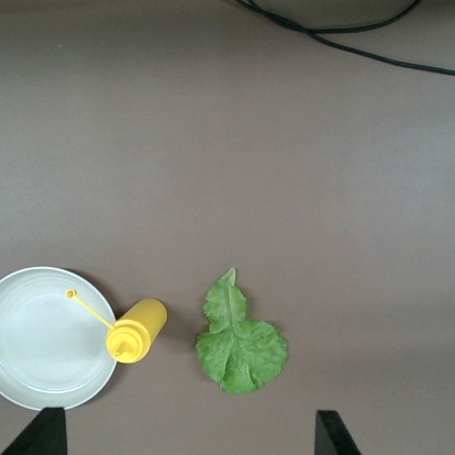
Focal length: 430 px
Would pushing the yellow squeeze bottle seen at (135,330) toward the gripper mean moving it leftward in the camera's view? No
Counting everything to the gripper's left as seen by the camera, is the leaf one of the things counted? No
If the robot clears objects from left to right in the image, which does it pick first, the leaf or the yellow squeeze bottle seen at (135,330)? The yellow squeeze bottle
